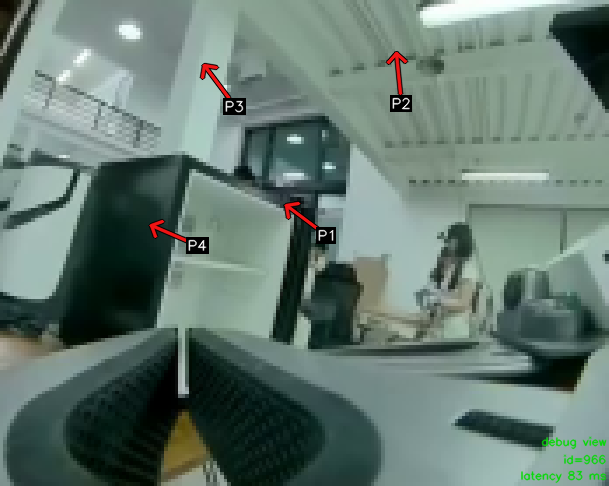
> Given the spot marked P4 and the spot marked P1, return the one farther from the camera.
The spot marked P1
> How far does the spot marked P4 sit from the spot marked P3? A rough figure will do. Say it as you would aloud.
Six feet
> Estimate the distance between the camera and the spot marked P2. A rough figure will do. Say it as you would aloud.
Ten feet
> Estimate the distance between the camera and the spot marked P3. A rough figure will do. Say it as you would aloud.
Six feet
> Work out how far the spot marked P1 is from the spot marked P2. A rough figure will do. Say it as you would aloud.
Eleven feet
